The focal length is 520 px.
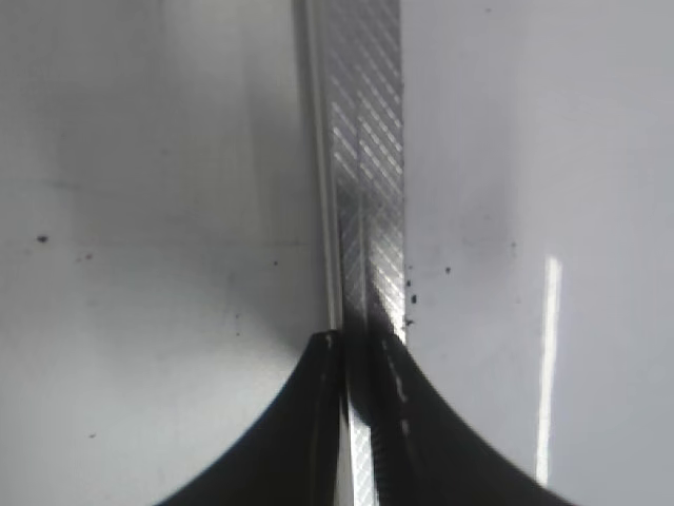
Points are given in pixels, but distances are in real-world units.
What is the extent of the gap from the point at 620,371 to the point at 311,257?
99 mm

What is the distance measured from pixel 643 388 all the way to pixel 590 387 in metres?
0.020

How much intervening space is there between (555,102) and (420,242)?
4.5 centimetres

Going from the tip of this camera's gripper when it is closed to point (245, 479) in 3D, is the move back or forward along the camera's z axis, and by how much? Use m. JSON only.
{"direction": "back", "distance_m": 0.054}

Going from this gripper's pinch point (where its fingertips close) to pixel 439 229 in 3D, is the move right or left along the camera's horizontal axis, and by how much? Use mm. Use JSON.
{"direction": "right", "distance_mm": 22}

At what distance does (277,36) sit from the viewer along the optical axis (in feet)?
0.348

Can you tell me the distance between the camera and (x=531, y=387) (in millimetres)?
143

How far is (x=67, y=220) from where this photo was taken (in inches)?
4.15

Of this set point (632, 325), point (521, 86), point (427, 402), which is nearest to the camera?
point (427, 402)

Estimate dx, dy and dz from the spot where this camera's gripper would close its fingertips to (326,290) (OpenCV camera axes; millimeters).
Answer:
(-5, -19, 2)

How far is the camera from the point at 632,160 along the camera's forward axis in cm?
13.2

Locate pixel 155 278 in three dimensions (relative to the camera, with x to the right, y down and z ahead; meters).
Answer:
(-0.039, 0.009, 0.113)

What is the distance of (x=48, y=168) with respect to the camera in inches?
4.02

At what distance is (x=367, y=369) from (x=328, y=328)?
1.4 centimetres

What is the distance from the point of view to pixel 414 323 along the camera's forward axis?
0.128m

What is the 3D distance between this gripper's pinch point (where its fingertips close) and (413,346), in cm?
2.0

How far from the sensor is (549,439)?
0.493ft

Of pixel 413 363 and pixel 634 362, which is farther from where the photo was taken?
pixel 634 362

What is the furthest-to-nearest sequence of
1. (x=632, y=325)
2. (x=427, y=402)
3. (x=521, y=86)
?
(x=632, y=325), (x=521, y=86), (x=427, y=402)

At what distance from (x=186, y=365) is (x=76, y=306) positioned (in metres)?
0.027

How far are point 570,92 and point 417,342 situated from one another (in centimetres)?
7.0

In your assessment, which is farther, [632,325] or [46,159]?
[632,325]

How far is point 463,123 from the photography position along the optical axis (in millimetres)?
118

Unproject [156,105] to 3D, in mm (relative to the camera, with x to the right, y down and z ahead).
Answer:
(-36, -26, 104)

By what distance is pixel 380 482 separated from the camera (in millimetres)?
100

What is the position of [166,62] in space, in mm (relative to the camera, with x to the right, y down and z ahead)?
(-33, -34, 103)
